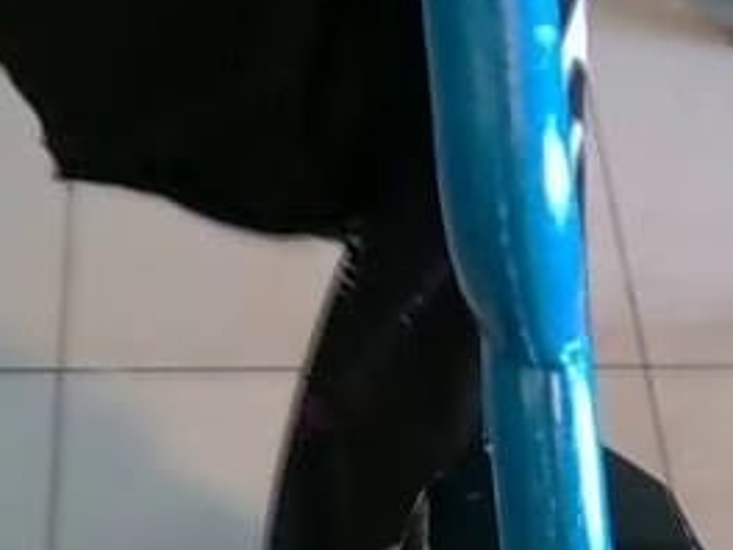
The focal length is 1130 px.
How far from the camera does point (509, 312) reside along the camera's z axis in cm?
6.3

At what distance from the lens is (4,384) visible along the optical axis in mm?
981

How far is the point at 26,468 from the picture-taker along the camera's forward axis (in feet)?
3.109

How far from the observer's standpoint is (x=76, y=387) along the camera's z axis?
989 mm

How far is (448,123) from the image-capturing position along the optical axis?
6.4 cm

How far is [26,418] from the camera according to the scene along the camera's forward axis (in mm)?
968

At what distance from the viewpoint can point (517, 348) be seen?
0.063 metres
